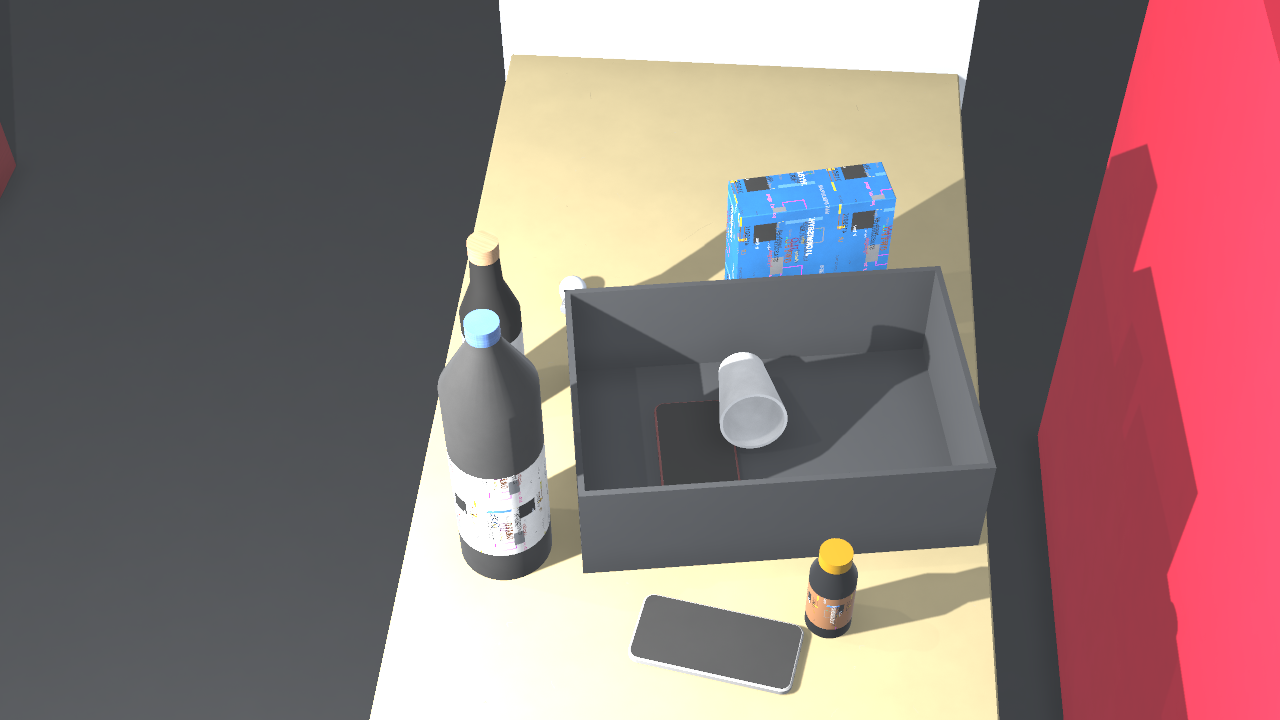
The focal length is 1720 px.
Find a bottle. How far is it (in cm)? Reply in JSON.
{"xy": [496, 452], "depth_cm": 148.3}
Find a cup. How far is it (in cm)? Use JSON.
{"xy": [750, 412], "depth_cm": 174.8}
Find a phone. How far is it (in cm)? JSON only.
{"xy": [716, 644], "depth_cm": 156.6}
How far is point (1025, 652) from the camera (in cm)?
239.0
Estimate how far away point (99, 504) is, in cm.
257.8
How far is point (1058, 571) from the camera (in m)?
2.416
